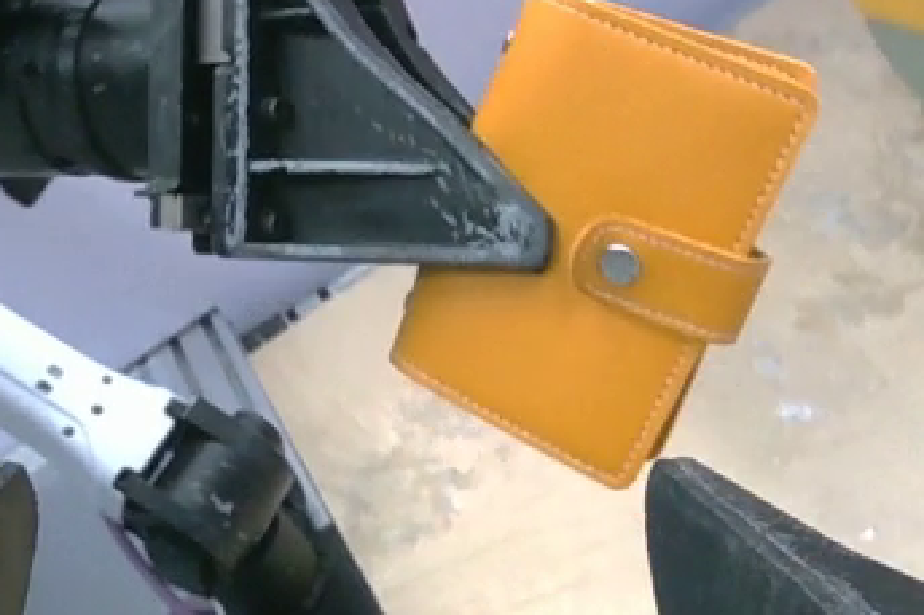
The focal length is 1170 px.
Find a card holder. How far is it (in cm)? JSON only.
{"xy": [648, 114], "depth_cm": 26.9}
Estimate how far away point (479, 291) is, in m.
0.294
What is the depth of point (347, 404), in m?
0.794
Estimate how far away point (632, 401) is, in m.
0.279
